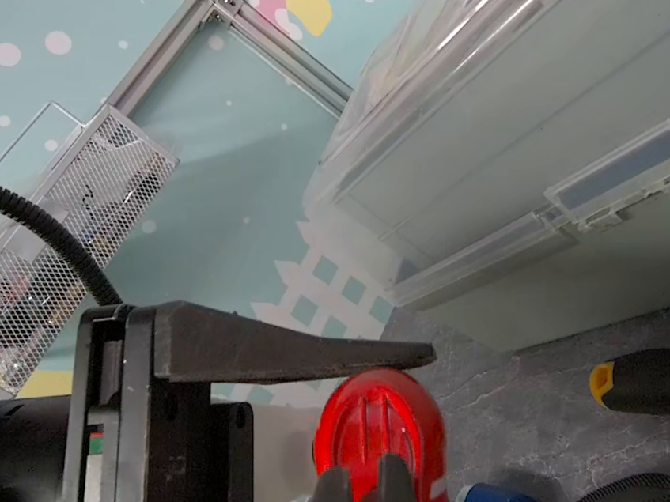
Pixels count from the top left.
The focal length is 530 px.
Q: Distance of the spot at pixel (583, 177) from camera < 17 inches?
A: Yes
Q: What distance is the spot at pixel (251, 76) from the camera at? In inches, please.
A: 29.2
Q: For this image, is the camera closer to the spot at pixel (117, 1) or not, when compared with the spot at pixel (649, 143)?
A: No
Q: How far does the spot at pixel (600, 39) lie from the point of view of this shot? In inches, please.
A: 9.1
